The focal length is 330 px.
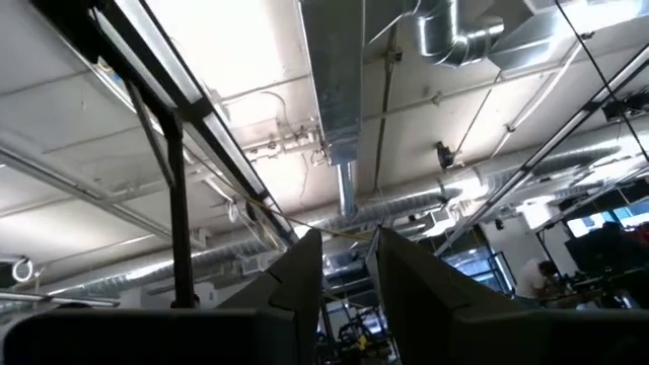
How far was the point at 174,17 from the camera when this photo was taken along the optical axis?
1964mm

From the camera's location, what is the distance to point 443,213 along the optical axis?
5330mm

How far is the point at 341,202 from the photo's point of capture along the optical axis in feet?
14.313

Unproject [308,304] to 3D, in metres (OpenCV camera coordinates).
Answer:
(-0.003, 0.025, 0.068)

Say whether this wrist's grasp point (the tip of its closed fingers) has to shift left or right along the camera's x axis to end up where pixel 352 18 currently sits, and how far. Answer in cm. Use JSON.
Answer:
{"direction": "right", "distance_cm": 17.0}

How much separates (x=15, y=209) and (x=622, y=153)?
6.829 m

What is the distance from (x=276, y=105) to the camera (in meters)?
2.897

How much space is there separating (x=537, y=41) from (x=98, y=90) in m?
3.127

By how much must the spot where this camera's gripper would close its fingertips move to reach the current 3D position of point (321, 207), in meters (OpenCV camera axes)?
(-0.007, 0.312, 4.756)

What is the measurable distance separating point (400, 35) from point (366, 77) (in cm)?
44.5

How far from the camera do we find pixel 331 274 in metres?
5.577

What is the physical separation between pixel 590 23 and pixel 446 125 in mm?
1762

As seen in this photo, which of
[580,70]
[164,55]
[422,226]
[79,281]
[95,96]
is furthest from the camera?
[422,226]

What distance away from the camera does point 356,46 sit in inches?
82.91

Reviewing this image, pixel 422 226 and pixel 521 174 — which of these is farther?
pixel 422 226

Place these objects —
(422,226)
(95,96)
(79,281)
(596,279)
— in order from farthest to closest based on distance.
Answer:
(422,226), (79,281), (596,279), (95,96)

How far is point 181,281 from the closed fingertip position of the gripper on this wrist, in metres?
0.811

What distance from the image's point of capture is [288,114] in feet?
9.917

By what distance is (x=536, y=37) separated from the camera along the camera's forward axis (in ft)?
7.628

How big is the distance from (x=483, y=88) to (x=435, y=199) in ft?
6.155

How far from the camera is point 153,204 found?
3.502 meters

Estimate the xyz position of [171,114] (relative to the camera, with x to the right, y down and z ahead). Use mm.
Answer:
(-478, -226, 1045)

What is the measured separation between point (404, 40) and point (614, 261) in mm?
3631

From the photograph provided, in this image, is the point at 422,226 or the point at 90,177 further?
the point at 422,226

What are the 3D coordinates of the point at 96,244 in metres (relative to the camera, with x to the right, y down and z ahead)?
(-2.713, 0.723, 3.934)

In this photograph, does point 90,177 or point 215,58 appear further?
point 90,177

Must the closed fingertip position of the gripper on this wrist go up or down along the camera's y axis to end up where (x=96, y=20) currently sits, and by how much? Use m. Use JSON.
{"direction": "up", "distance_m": 0.390}
